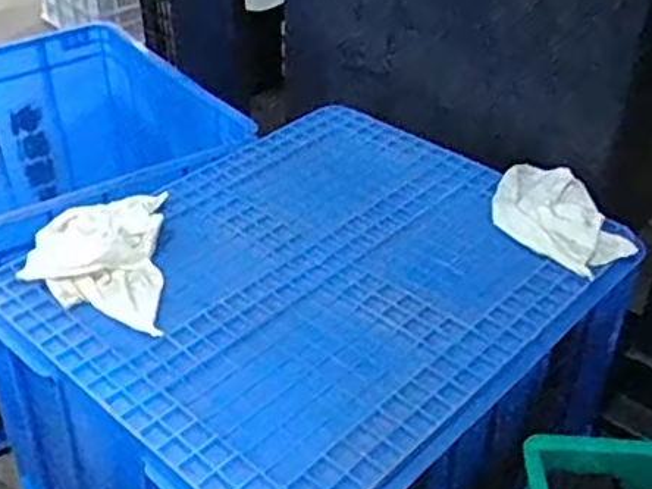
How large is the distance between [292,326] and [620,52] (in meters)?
0.407

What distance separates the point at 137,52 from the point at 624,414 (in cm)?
85.6

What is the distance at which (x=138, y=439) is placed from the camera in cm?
65.2

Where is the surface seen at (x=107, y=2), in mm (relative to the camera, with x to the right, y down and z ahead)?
(-515, -573, 1922)

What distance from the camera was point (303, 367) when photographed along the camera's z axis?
2.353ft

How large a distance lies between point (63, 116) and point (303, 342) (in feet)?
2.581

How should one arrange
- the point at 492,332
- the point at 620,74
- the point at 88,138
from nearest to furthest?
the point at 492,332 < the point at 620,74 < the point at 88,138

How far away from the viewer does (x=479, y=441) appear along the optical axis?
748 mm

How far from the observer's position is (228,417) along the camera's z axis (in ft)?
2.192

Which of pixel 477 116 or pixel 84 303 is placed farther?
pixel 477 116

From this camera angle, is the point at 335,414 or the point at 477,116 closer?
the point at 335,414

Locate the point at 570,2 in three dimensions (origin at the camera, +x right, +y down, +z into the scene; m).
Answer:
(0.230, -0.228, 0.785)

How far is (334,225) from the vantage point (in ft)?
2.887

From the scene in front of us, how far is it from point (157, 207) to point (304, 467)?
0.372 meters

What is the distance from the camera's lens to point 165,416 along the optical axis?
67.0 centimetres

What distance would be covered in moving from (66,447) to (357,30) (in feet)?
2.037

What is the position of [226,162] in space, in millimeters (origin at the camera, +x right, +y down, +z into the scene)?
(-118, -98, 973)

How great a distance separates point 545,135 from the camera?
39.18 inches

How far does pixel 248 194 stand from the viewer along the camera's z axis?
91.9cm

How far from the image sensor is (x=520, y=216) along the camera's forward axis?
85.8 cm

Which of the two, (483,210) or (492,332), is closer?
(492,332)

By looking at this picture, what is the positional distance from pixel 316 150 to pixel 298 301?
0.267 metres

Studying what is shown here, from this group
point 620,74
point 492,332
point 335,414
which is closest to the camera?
point 335,414
